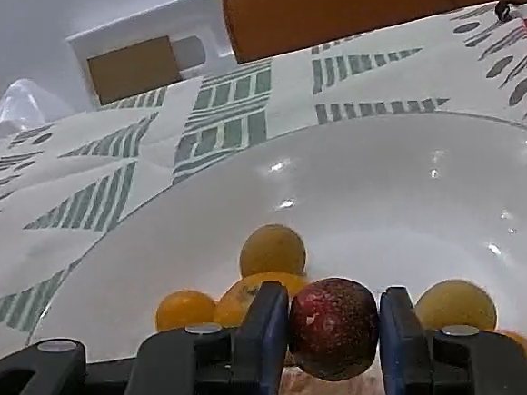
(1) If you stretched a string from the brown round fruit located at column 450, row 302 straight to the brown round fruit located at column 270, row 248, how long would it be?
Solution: ~82 millimeters
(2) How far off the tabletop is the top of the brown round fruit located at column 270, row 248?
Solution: ~30 millimeters
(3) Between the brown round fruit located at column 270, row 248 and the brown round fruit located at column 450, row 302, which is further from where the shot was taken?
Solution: the brown round fruit located at column 270, row 248
